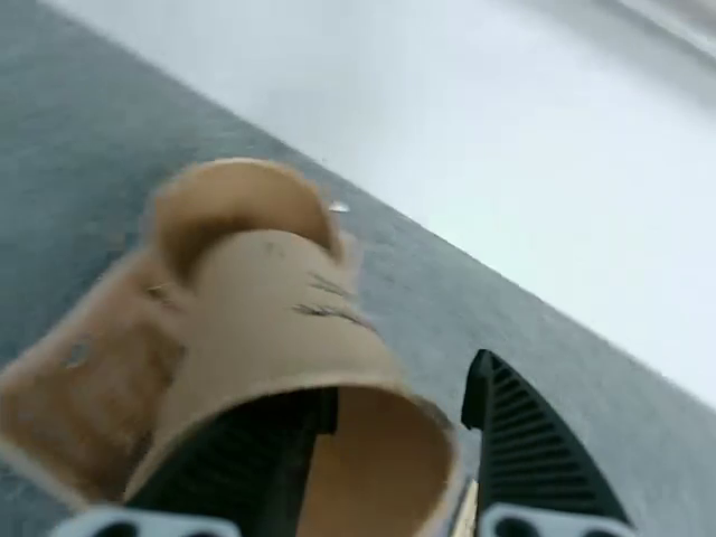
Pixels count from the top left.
Give me the range from the camera to the white wall @ column 503, row 147. In cm, please. 36 cm.
Checking: how far is the spot at column 450, row 289 from my camera right now? In cm, please. 43 cm.
Report the depth value at the spot at column 606, row 96. In cm, please. 30 cm.
depth from camera for the spot at column 16, row 234
In cm, please. 35 cm.
From where the camera stands, is the spot at column 31, row 297 or the spot at column 134, row 196 closer? The spot at column 31, row 297.
Give me the range from the camera to the spot at column 38, row 266. In cm, please. 34 cm.
What's the z-distance of the spot at column 122, row 223 from the camera? In cm, please. 38 cm.
